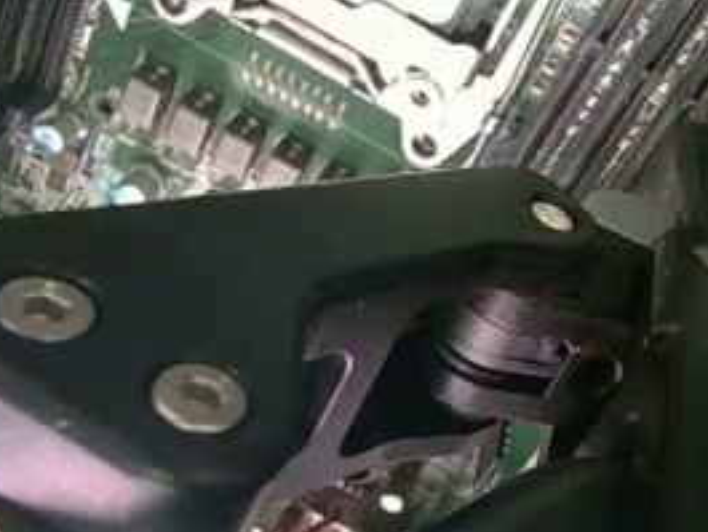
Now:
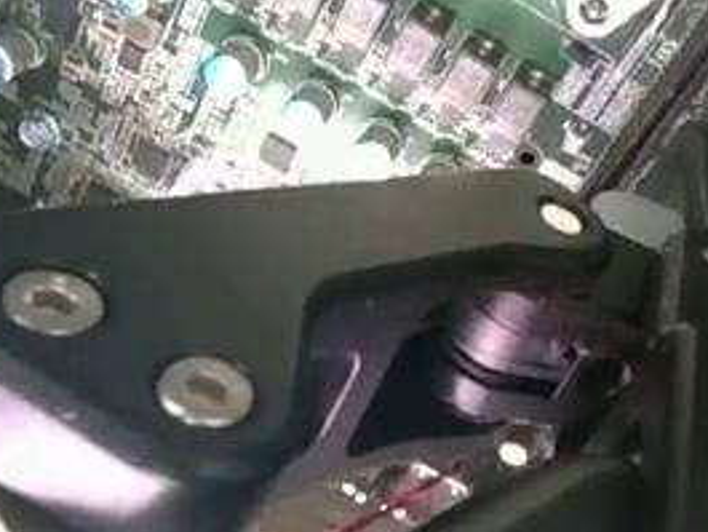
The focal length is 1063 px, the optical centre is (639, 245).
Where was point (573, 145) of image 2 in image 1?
hidden
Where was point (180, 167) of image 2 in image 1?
hidden
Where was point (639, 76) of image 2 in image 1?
hidden
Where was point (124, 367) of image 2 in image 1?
on the gripper
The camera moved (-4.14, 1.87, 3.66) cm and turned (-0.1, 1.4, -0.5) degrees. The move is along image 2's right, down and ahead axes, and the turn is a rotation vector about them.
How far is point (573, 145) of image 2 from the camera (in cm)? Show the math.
In image 1: hidden, so can't triangulate
Estimated depth ≈ 19.5 cm
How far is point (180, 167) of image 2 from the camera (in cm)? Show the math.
In image 1: hidden, so can't triangulate
Estimated depth ≈ 20.6 cm
